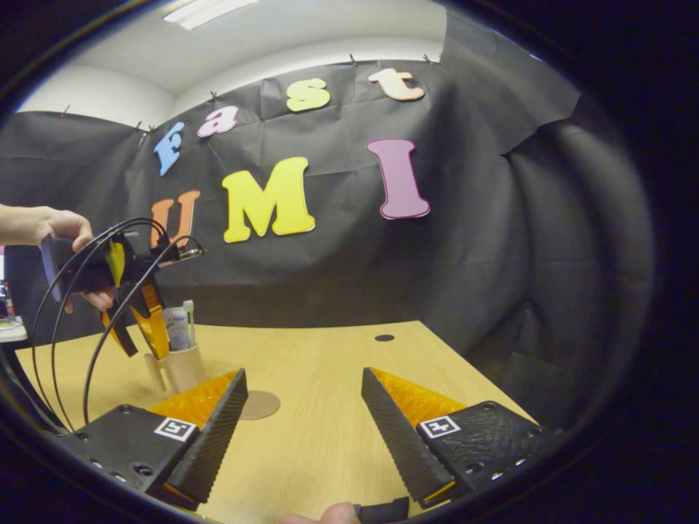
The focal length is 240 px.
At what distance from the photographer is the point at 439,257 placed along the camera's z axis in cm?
66.6

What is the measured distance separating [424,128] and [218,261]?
94.2 cm

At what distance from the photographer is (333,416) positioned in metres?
0.26

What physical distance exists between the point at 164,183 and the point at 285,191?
0.78 metres

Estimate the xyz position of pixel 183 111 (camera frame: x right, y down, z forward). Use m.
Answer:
(-1.016, -1.186, 0.934)

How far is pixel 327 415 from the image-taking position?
259 millimetres

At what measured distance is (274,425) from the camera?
8.98 inches

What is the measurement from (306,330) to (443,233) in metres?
0.54

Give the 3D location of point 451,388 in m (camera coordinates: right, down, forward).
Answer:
(0.177, 0.223, 0.296)

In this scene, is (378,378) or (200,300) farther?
(200,300)

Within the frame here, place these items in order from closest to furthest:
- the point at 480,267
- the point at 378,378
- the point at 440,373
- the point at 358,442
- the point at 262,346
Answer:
the point at 378,378
the point at 358,442
the point at 440,373
the point at 262,346
the point at 480,267

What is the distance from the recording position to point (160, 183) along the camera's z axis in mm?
895

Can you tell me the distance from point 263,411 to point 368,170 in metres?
0.75

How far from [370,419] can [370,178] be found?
0.70 m

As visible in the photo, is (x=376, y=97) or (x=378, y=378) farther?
(x=376, y=97)

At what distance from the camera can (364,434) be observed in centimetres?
21.2

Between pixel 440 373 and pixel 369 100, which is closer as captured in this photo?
pixel 440 373

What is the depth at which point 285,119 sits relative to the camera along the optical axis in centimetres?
80.3

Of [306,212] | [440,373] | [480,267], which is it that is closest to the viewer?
[440,373]

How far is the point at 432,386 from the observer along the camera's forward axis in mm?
315

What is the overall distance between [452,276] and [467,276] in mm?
49

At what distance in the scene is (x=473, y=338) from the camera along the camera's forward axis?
63.4 cm

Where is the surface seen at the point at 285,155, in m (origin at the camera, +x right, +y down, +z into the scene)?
(-0.222, -0.465, 0.781)
